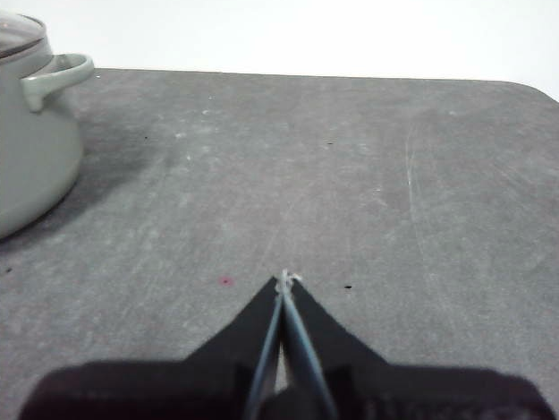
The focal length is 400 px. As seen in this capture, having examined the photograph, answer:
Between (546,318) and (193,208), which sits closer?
(546,318)

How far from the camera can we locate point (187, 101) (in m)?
0.606

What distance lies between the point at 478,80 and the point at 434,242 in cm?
52.2

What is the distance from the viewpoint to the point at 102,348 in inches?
9.86

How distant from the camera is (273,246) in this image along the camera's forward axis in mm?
333

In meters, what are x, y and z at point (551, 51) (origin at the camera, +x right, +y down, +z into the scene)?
(0.463, -0.270, 0.677)

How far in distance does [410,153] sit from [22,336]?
412mm

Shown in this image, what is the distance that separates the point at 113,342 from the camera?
10.01 inches

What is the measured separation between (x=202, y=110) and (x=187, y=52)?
0.648 ft

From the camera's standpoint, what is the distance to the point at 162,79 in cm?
69.0

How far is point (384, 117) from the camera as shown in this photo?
0.568 meters

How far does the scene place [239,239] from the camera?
0.340m

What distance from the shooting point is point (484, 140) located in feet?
1.682

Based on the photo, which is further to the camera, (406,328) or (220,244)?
(220,244)

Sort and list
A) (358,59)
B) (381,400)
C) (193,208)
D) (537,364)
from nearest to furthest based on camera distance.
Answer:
(381,400), (537,364), (193,208), (358,59)

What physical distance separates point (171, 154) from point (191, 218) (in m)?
0.132

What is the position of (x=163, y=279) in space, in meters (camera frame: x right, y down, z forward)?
(-0.085, 0.051, 0.299)

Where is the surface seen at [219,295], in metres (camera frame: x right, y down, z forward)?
(-0.043, 0.060, 0.288)

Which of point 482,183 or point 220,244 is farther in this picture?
point 482,183

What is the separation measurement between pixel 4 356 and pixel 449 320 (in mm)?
281

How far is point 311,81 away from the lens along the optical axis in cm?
70.2

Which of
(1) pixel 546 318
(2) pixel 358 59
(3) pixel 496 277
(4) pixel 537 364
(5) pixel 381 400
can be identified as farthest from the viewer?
(2) pixel 358 59

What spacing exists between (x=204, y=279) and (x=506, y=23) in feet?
2.182
